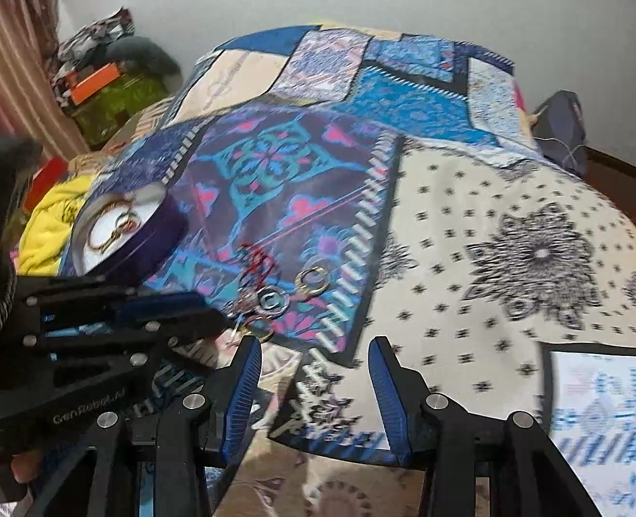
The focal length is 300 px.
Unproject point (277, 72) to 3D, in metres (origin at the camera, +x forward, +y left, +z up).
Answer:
(0.557, 0.084, 0.408)

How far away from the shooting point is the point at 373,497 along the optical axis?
3.63 inches

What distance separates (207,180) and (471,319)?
0.234 metres

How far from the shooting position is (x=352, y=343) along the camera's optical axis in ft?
0.522

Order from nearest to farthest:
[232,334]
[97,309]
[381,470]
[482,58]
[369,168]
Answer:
[381,470], [97,309], [232,334], [369,168], [482,58]

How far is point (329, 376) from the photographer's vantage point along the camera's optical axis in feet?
0.484

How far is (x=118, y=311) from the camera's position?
0.130 meters

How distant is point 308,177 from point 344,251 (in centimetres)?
6.7

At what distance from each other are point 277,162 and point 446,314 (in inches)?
6.80

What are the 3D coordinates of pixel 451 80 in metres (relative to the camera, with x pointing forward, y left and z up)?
(0.491, -0.275, 0.370)

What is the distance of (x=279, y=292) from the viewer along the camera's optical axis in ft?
0.604

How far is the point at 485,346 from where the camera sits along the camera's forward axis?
117mm

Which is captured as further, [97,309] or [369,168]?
[369,168]

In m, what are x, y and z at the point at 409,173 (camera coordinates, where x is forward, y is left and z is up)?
(0.213, -0.069, 0.065)

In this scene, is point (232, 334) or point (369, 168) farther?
point (369, 168)

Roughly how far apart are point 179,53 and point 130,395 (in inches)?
74.01

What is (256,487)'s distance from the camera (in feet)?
0.349

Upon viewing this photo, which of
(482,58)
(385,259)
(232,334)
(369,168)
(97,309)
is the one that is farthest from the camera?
(482,58)

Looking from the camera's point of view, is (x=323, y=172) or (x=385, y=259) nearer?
(x=385, y=259)

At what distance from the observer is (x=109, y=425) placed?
53 mm

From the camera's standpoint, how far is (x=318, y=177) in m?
0.222

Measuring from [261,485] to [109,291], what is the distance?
5.15 inches
